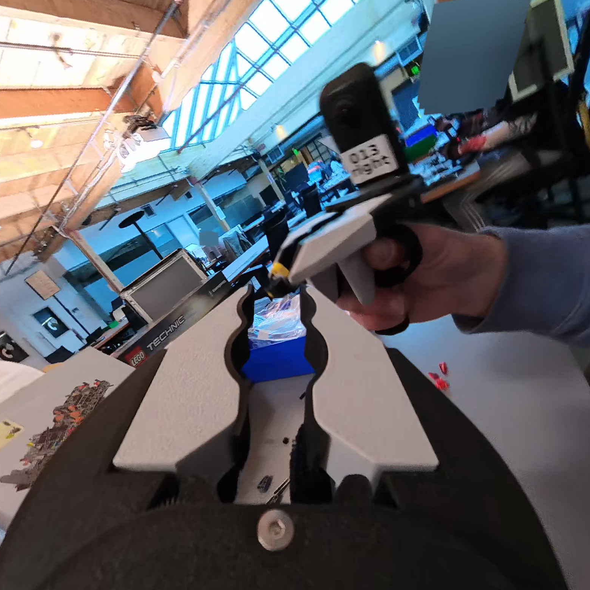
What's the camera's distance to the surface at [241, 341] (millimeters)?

100 millimeters.

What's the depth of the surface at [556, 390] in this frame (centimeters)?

35.3 centimeters.

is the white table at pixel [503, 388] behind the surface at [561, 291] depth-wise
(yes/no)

Yes.

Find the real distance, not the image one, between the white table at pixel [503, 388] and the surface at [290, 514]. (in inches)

17.2 inches.

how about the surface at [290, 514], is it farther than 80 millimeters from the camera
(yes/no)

No.

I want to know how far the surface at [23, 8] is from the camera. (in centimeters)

235.1 centimeters.

